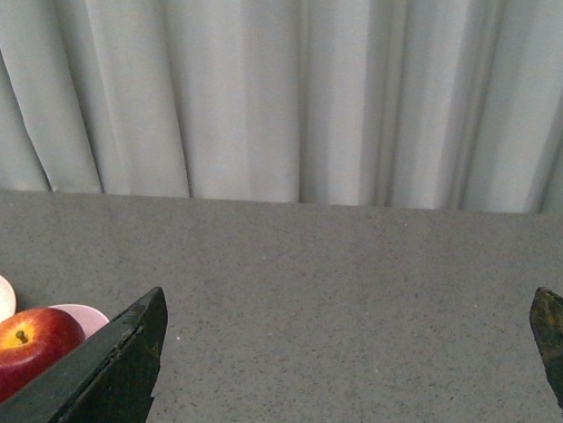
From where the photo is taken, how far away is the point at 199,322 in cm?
48.9

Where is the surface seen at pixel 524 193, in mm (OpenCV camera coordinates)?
(374, -28, 660)

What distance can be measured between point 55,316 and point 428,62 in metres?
0.534

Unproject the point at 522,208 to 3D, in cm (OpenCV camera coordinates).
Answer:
(37.8, -0.4, 67.4)

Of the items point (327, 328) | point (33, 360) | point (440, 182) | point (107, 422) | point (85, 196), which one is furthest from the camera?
point (85, 196)

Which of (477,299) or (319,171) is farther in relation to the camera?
(319,171)

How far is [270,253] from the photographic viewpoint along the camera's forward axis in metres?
0.587

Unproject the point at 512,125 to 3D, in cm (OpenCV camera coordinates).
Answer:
(33.5, -12.5, 62.0)

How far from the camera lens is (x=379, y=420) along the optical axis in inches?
15.17

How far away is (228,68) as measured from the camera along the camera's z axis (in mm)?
593

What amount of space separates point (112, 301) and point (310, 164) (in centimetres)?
34.5

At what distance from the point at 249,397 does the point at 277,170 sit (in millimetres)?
355

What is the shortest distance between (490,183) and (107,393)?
2.320ft

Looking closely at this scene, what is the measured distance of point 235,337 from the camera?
0.469 m

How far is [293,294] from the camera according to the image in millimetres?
520

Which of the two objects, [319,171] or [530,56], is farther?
[319,171]

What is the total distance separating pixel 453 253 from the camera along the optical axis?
0.578 metres

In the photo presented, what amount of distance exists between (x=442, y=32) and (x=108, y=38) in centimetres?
43.1

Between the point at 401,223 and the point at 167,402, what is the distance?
0.395 m

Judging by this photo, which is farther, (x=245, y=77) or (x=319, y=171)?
(x=319, y=171)

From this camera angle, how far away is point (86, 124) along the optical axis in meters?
0.676

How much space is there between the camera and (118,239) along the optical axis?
2.045 ft

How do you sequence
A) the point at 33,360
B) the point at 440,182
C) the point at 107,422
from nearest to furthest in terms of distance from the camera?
the point at 107,422 → the point at 33,360 → the point at 440,182
